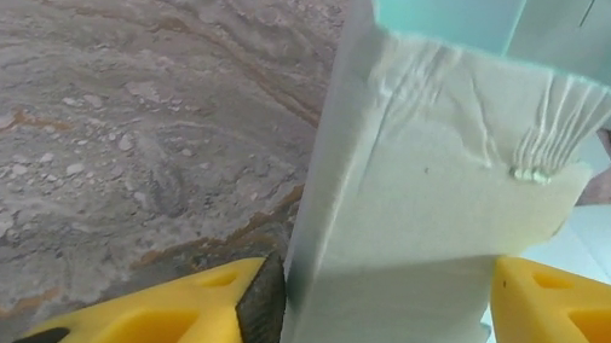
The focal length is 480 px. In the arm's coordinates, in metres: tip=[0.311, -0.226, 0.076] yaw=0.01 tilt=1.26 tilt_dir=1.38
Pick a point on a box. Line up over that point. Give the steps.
Box: at (432, 215)
Where the gripper would land: (384, 284)
Offset right in the image ≈ -0.004 m
Offset up in the image ≈ 0.002 m
Image right, in the arm's axes = (cos(yaw), sin(yaw)) = (cos(0.01), sin(0.01)) = (1.000, 0.010)
Image up, in the arm's axes = (-sin(yaw), cos(yaw)) = (-0.010, 1.000)
Move = offset right × image right + offset up × image up = -0.004 × (1.000, 0.010) + 0.002 × (-0.010, 1.000) = (-0.004, 0.002) m
Target = tip + move = (0.311, -0.226) + (-0.004, 0.002) = (0.307, -0.224) m
Length of the move = √((-0.004)² + 0.002²) = 0.004 m
Lined up before moving (within 0.02 m)? 0.004 < 0.02, so yes
